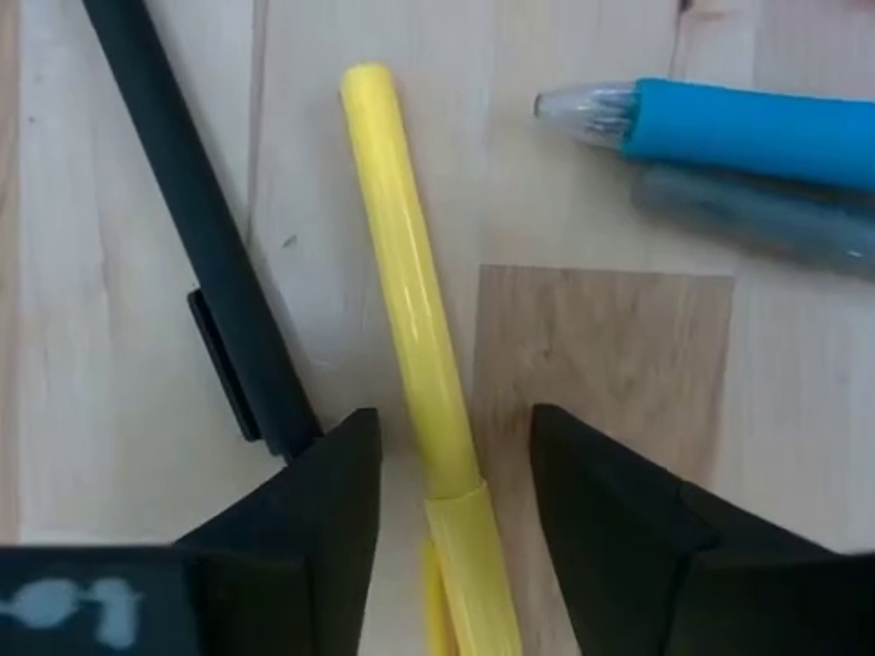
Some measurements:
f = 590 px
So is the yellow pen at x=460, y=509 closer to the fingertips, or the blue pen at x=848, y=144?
The yellow pen
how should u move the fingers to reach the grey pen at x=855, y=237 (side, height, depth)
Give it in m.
0.064m right / 0.037m up / 0.000m back
